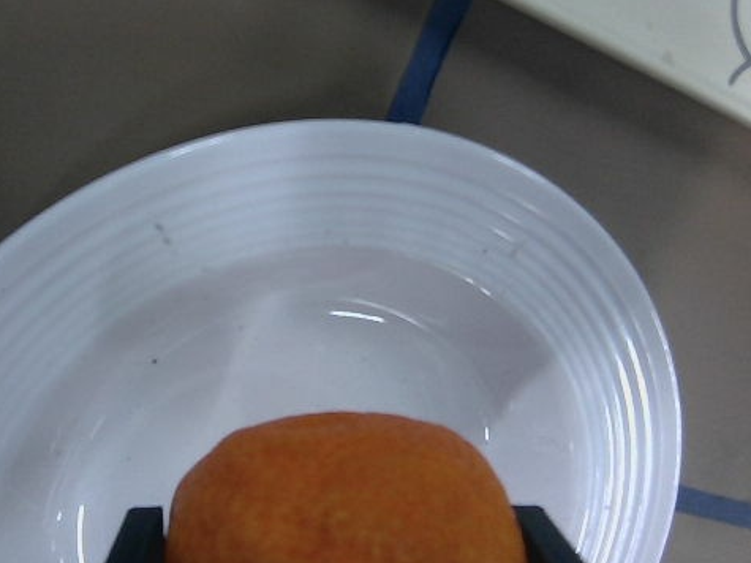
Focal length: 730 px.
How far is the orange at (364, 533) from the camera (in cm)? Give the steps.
Real size ≈ 6.5 cm
Edges: (168, 533), (519, 533)
Apparent size = 519 − 168 = 351 px
Distance from the camera = focal length × real size ÷ apparent size = 730 × 6.5 ÷ 351 = 13.5 cm
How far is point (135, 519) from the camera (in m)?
0.141
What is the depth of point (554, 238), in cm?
18.7
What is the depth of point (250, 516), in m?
0.128
